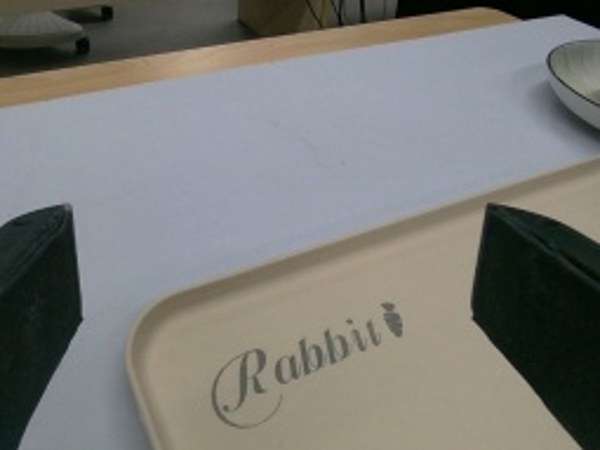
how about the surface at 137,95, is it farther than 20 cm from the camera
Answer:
yes
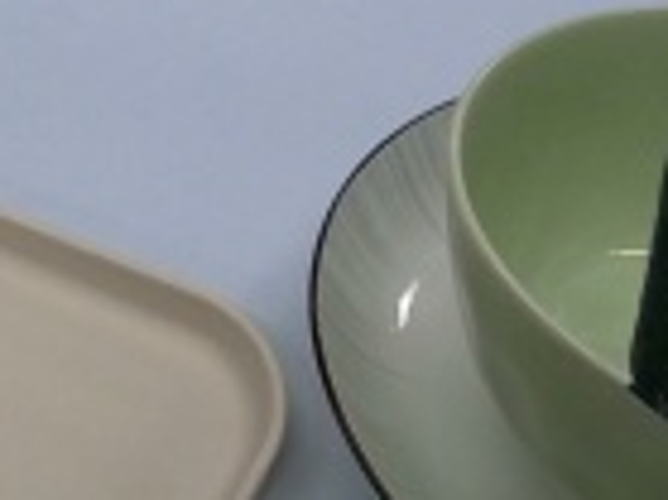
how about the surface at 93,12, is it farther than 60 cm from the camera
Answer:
no
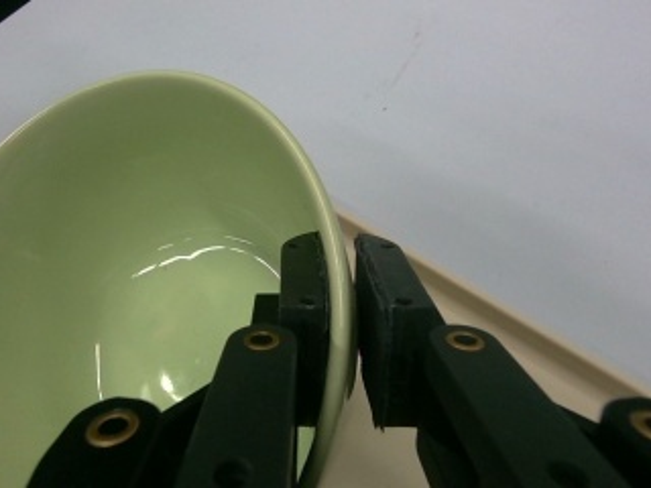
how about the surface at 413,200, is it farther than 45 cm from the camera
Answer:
no
